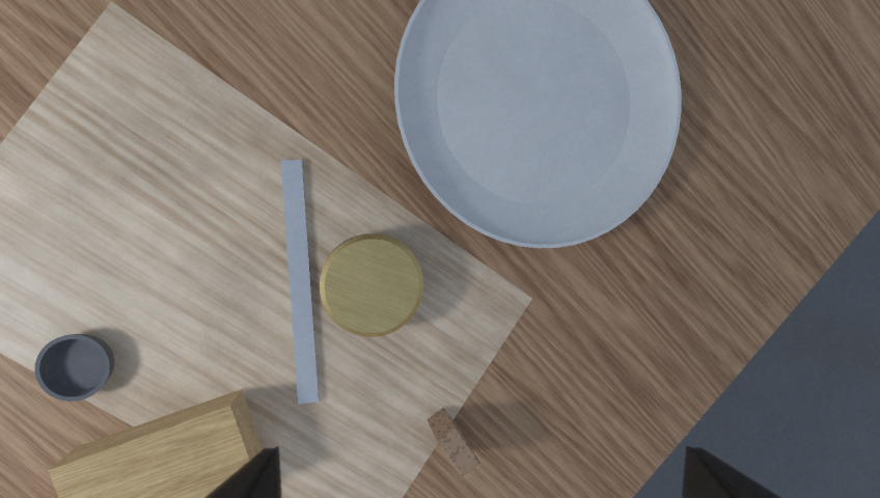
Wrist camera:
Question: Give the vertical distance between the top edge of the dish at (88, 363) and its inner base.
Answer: approx. 13mm

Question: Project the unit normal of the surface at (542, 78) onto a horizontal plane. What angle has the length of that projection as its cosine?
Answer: approx. 90 degrees

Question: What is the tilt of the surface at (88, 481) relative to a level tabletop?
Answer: approx. 0 degrees

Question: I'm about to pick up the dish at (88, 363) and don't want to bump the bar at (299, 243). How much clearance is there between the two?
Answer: approx. 138mm

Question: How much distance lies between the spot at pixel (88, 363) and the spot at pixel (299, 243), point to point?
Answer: approx. 189mm

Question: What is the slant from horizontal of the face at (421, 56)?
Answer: approx. 24 degrees

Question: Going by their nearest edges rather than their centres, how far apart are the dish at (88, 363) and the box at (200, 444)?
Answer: approx. 37mm

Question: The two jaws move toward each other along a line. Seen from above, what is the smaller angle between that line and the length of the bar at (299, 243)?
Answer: approx. 87 degrees

